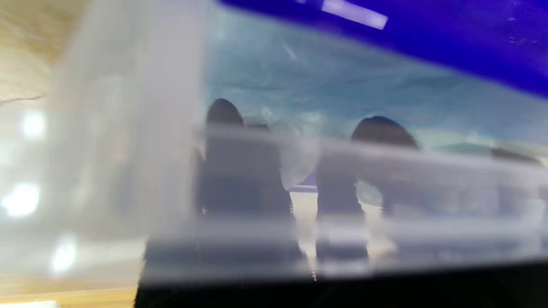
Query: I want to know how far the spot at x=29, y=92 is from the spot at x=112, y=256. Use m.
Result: 0.22 m.
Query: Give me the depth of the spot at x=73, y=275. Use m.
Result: 0.26 m.
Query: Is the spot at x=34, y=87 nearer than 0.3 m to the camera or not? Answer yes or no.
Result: Yes.
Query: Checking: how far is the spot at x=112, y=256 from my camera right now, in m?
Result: 0.28 m.
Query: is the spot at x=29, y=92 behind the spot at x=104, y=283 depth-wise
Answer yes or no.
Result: No.
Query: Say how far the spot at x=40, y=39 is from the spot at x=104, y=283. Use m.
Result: 0.29 m.
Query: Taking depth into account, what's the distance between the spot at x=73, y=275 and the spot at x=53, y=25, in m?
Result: 0.30 m.
